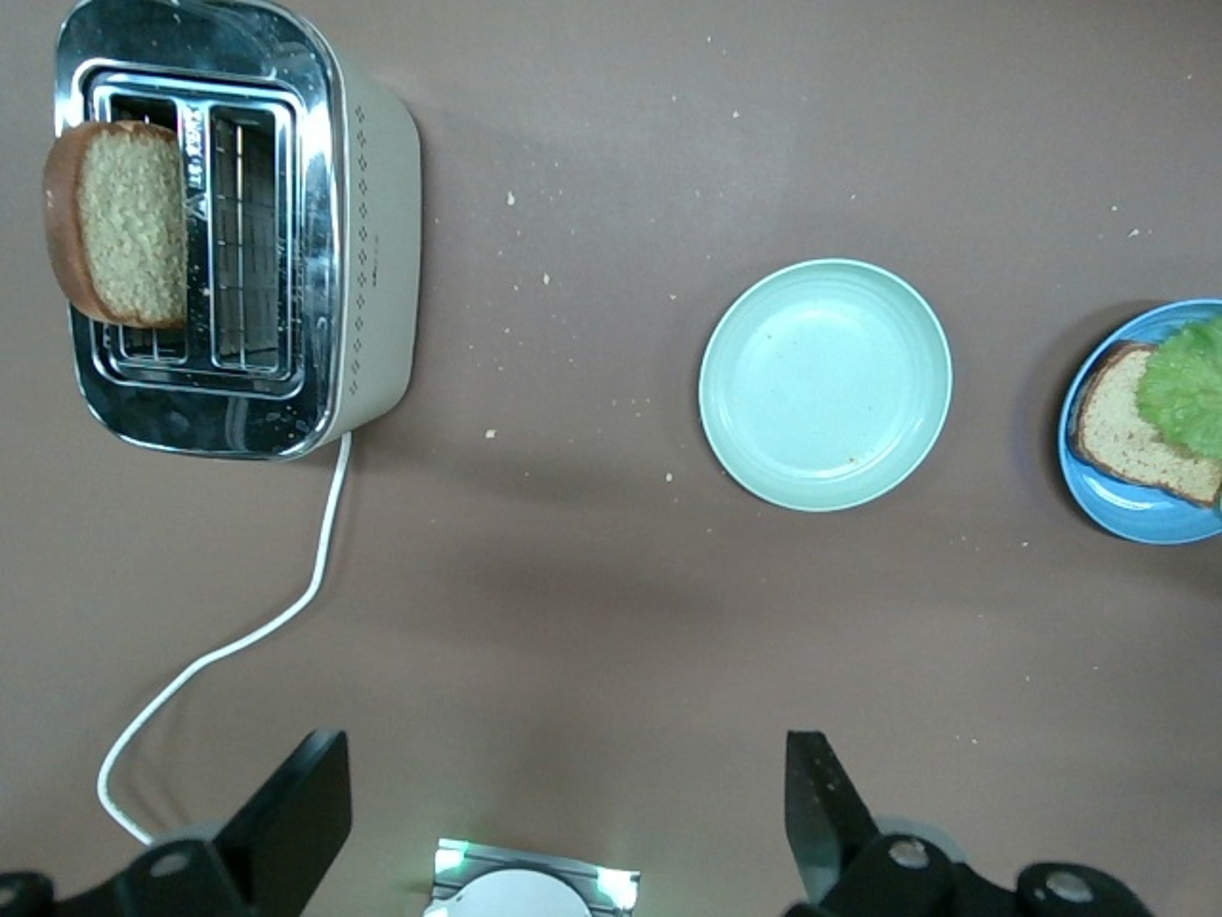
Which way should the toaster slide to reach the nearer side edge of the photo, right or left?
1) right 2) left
2) left
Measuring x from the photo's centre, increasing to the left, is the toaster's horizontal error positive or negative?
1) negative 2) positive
2) positive
